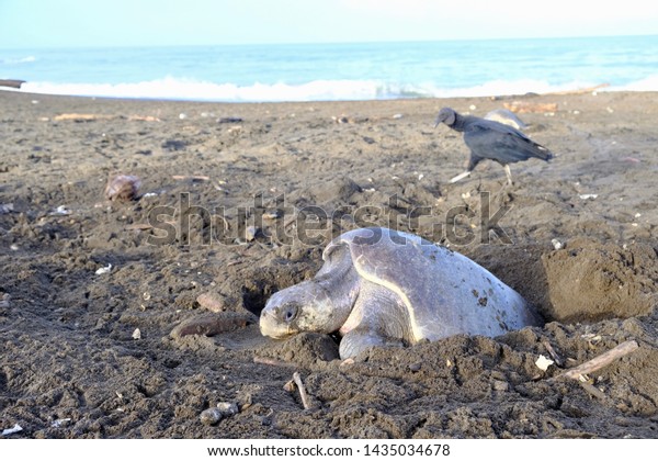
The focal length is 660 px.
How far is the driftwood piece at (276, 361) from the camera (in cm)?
285.0
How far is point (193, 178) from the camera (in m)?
6.164
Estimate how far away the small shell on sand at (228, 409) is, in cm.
233.4
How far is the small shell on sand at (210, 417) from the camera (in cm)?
226.7
